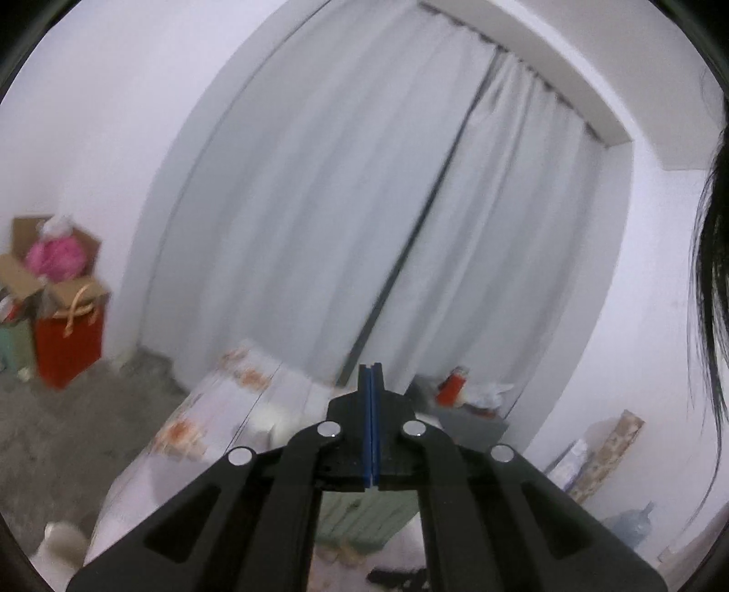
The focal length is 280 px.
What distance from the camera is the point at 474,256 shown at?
1.312m

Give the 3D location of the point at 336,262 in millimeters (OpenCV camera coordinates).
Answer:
(-115, -171, 1097)

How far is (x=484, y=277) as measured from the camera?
4.443 ft

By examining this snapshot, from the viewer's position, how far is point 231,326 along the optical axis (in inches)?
43.09

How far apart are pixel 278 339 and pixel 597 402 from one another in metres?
1.840

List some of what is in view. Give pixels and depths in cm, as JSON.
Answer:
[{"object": "table", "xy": [219, 409], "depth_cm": 42.4}]

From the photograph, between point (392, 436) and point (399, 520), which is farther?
point (399, 520)

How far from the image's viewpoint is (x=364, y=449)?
0.076m

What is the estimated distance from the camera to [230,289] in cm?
106.8

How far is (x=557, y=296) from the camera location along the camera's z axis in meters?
1.404

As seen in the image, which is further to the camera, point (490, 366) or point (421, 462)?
point (490, 366)

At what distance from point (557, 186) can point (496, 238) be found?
23.10 inches

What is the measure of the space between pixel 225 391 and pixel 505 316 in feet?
4.597

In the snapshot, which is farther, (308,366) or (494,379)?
(494,379)

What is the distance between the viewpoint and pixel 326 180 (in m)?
1.042

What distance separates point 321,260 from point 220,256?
0.424m

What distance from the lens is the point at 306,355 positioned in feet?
3.798

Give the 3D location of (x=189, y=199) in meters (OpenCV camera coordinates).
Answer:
(-0.746, -0.451, 0.960)
